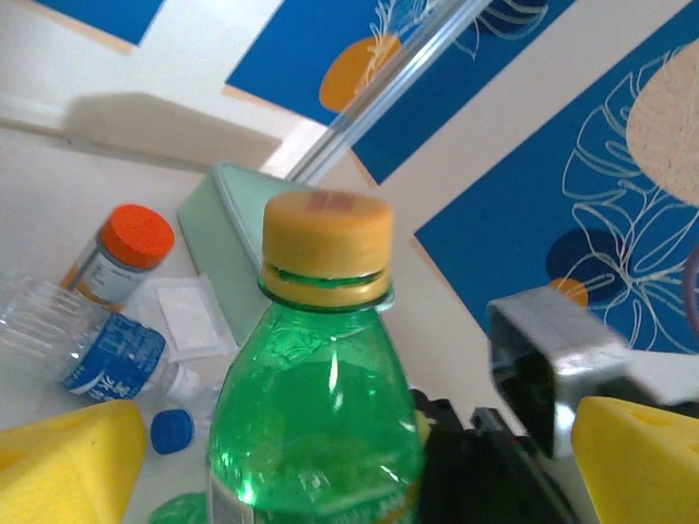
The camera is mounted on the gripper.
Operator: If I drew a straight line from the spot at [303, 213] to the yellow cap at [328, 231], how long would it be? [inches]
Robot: 0.3
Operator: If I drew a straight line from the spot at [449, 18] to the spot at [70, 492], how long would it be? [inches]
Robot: 30.2
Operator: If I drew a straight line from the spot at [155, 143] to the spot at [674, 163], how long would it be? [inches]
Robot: 27.7
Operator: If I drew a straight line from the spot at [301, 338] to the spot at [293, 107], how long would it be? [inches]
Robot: 26.0
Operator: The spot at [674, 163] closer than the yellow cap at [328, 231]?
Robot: no
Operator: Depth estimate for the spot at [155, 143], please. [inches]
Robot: 23.5
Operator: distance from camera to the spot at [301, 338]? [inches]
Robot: 3.7
